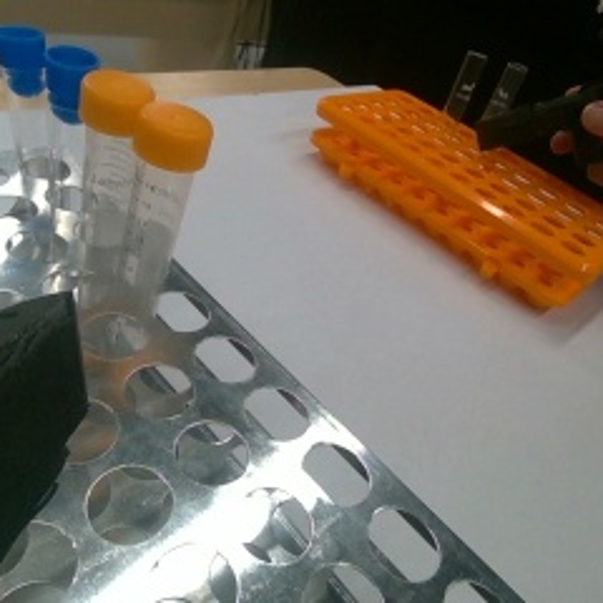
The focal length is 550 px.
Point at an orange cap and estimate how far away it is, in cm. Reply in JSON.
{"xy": [174, 129], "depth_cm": 14.4}
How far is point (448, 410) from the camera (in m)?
0.279
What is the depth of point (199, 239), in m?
0.333
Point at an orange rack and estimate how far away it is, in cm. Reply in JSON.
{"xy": [538, 237], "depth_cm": 34.7}
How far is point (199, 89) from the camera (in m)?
0.564
